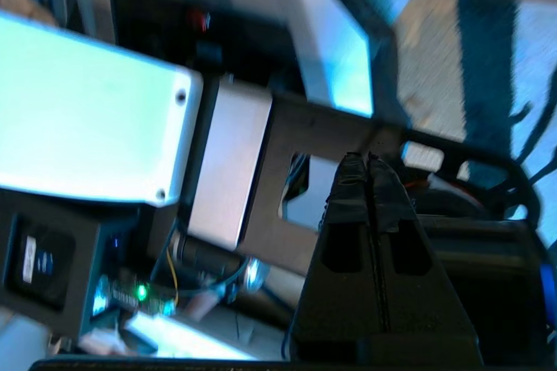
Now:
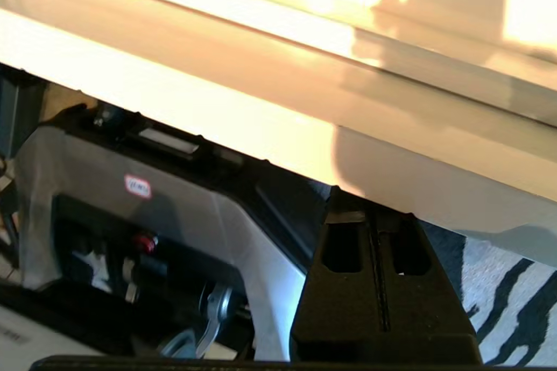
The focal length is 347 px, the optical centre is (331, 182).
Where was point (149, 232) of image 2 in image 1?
[200, 6]
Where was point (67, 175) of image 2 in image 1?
out of view
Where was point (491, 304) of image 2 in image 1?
[546, 97]
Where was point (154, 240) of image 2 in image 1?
[206, 16]
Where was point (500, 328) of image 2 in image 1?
[555, 125]
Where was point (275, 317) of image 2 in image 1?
[326, 74]
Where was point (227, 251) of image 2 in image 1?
[273, 4]
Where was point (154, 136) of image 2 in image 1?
out of view
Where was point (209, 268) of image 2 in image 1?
[259, 34]
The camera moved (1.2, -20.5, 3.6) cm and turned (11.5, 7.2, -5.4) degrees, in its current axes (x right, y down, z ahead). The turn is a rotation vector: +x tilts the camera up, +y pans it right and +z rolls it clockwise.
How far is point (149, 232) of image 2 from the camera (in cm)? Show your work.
Match in image 1: (200, 6)
Lens distortion: small
With the camera's turn undone = (200, 6) rotated by (-11.5, -7.2, 5.4) degrees = (174, 67)
Disparity in y = 67 - 232 = -165 px
Pixels from centre = 67 - 182 = -115 px
Depth = (focal length * move down - pixels from centre * move ahead) / disparity = (347 * (-20.5) - (-115) * 3.6) / (-165) = (-7113.5 - (-414)) / (-165) = -6699.5 / (-165) = 40.6 cm
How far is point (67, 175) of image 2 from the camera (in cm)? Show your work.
Match in image 1: out of view, so can't triangulate
Estimated depth: about 39.5 cm
